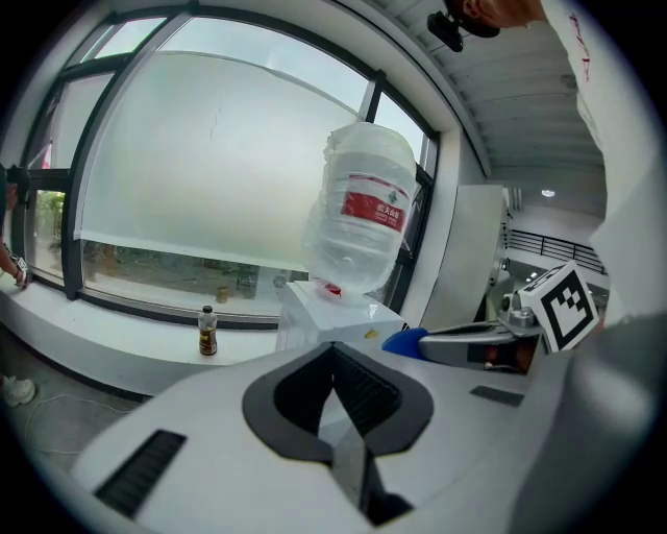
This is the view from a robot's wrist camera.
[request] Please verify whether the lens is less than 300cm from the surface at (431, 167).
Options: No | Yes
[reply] Yes
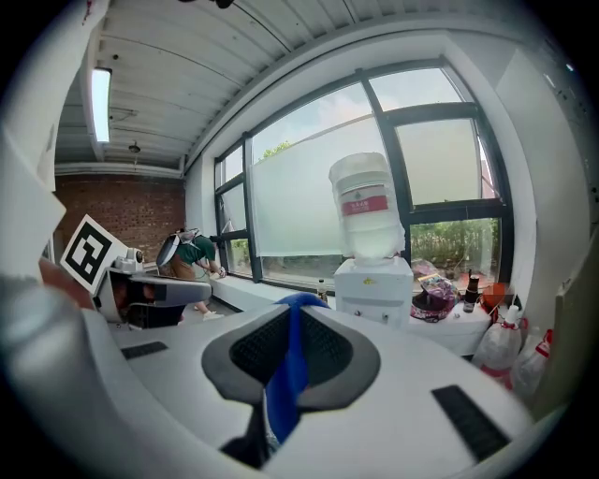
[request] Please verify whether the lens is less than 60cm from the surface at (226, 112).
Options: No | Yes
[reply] No
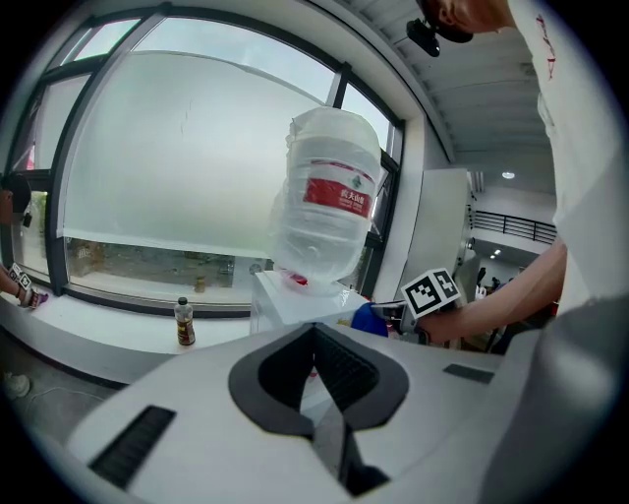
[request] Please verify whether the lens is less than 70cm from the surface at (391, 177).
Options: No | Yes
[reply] No
